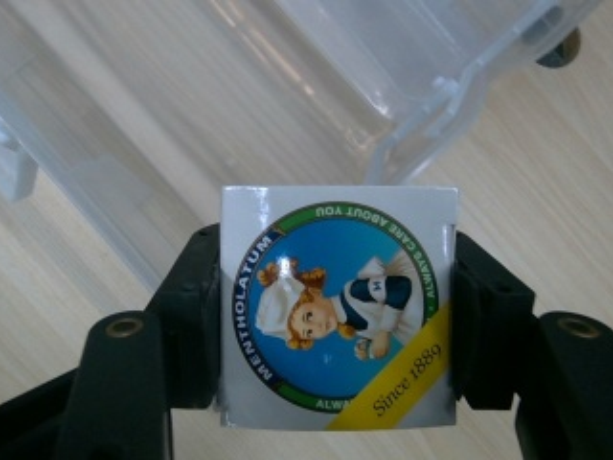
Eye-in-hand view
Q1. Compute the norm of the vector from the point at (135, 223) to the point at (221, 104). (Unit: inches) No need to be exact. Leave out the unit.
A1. 4

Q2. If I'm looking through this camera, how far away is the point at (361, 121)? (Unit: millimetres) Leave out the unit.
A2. 297

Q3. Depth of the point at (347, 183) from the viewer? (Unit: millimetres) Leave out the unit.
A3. 292

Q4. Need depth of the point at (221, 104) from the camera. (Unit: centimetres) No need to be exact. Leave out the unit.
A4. 28

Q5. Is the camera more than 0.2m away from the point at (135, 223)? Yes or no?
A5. yes

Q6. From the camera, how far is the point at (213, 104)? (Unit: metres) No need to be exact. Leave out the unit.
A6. 0.28

